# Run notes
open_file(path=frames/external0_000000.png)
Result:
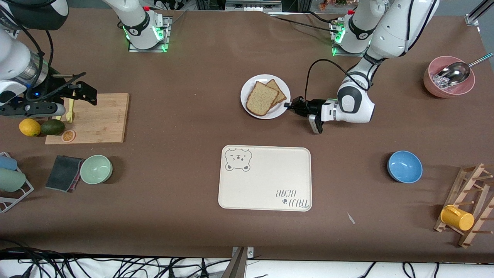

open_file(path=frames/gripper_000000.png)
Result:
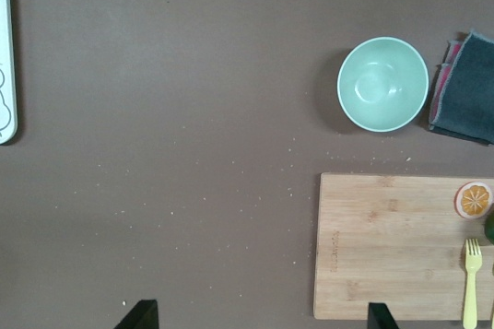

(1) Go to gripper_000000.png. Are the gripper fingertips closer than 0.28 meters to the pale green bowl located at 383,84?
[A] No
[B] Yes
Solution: [A]
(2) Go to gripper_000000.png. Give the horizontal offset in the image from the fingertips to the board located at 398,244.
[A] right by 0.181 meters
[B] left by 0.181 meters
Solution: [A]
